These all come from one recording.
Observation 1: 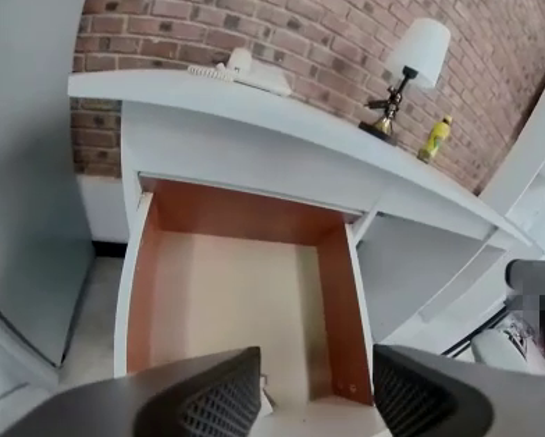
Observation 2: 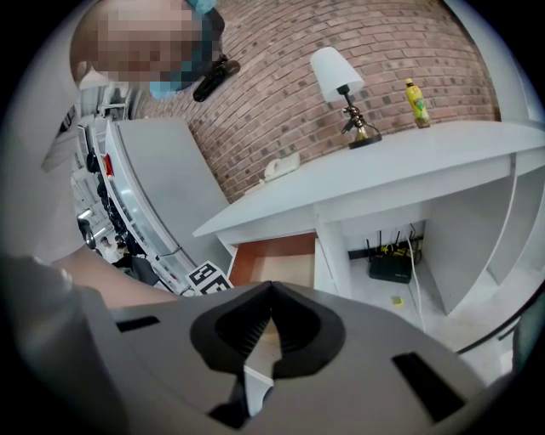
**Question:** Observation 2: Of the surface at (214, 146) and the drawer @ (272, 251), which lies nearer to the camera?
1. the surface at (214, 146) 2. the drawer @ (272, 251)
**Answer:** 2.

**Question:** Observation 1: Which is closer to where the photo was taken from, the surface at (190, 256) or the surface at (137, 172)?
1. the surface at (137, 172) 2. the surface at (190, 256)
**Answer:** 1.

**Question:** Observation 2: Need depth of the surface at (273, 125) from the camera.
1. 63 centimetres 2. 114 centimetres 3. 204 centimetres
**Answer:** 1.

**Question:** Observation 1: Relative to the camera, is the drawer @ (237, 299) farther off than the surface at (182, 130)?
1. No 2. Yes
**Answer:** 2.

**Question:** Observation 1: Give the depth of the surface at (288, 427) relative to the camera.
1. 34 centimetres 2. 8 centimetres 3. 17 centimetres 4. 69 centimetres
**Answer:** 3.

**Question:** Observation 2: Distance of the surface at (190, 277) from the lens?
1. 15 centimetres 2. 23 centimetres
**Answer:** 2.

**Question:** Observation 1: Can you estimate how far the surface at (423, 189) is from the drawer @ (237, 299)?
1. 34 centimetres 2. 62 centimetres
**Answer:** 1.

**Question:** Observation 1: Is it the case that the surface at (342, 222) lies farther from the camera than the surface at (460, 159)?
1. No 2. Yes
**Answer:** 1.

